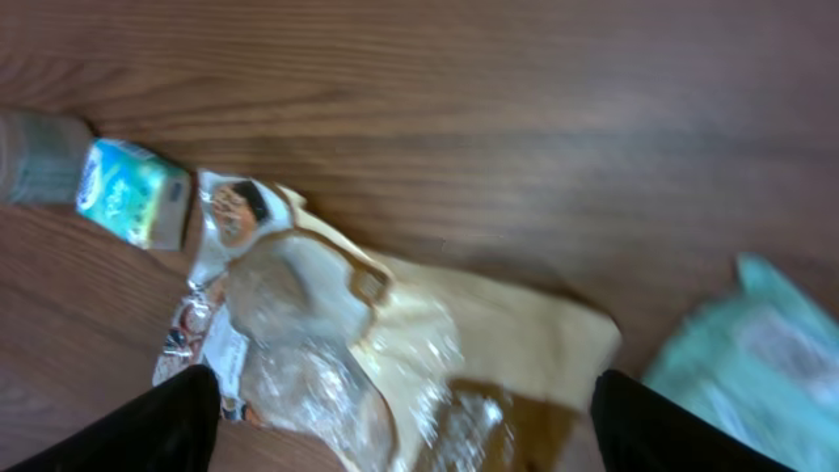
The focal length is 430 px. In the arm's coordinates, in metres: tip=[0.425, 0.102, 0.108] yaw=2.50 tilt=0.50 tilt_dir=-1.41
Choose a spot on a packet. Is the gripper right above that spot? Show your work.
Packet: pixel (426, 365)
Where the gripper would land: (506, 289)
Gap right in the image: about -0.028 m
Gap up in the image: about -0.031 m
Image right, in the arm's axes = (cos(yaw), sin(yaw)) = (cos(2.50), sin(2.50)) = (-0.801, 0.598)
Image up, in the arm's axes = (-sin(yaw), cos(yaw)) = (-0.598, -0.801)
Move = gap right * image right + gap up * image up = -0.028 * (-0.801, 0.598) + (-0.031) * (-0.598, -0.801) = (0.041, 0.008) m
Goal = tip + move = (0.425, 0.102) + (0.041, 0.008) = (0.466, 0.110) m
Length of the move = sqrt(0.041^2 + 0.008^2) = 0.042 m
Lined up (within 0.02 m)? 0.042 >= 0.02, so no
